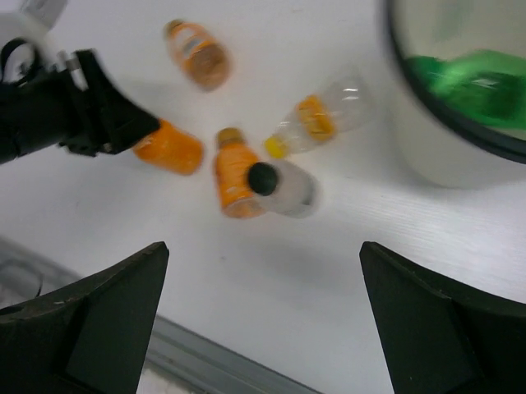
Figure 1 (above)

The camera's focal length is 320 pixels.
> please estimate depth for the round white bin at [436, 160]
38.2 centimeters
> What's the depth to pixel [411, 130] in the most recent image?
39.5 centimeters
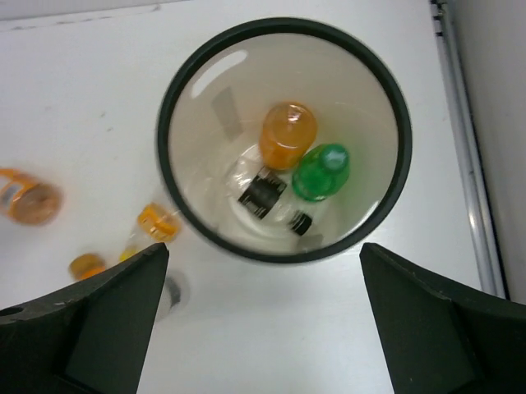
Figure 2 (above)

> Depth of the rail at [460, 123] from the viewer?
50.3 centimeters
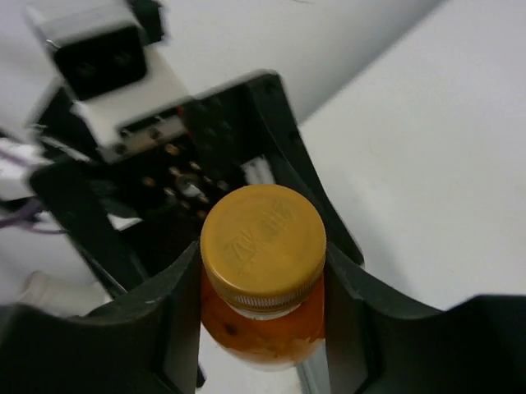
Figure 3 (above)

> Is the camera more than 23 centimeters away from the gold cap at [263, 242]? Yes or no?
no
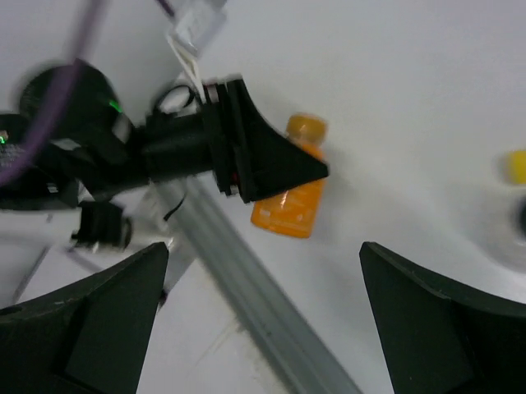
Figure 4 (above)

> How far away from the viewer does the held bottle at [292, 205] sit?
29.2 centimeters
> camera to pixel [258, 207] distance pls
29.5 centimeters
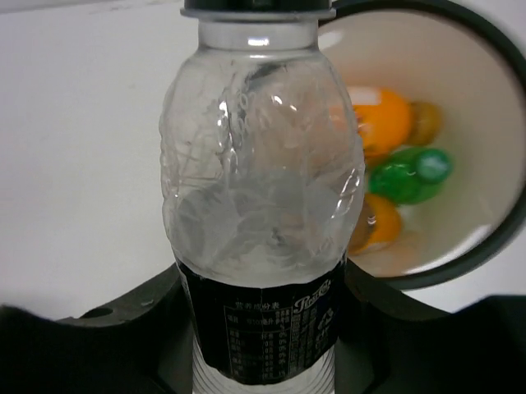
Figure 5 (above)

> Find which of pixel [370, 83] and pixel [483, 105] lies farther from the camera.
pixel [370, 83]
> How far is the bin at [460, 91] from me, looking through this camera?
23.1 centimeters
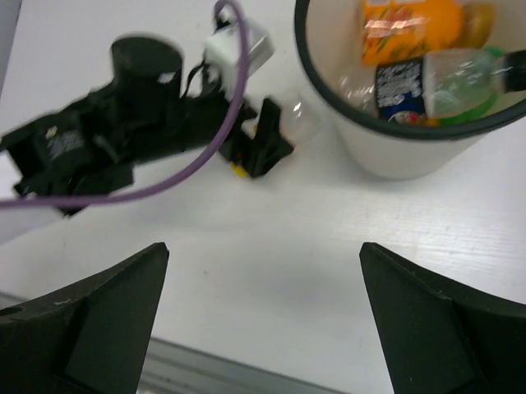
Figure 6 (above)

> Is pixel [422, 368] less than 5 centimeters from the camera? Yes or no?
no
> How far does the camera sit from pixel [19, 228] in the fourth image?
40.9 centimeters
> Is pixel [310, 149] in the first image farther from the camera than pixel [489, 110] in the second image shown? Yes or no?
no
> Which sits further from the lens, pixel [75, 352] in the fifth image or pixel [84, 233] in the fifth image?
pixel [84, 233] in the fifth image
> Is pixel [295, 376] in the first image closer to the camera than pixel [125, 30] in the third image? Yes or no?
no
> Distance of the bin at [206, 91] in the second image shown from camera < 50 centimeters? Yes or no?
yes
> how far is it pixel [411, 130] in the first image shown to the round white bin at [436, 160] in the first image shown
4.7 centimeters
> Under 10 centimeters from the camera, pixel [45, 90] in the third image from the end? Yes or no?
no
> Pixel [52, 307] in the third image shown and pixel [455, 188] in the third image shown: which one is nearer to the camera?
pixel [455, 188] in the third image shown
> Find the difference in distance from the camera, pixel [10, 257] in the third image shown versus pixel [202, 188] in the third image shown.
66.8 centimeters
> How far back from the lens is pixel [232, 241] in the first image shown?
46.0 centimeters
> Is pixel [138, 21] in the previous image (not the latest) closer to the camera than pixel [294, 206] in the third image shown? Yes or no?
no
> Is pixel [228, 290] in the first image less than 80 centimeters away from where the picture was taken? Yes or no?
yes
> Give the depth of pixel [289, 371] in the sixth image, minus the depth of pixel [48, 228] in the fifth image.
-8.4 centimeters
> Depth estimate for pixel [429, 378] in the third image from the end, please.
8.8 centimeters
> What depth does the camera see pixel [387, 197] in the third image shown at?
49.0 centimeters
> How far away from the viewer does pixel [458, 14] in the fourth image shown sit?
38.5 centimeters
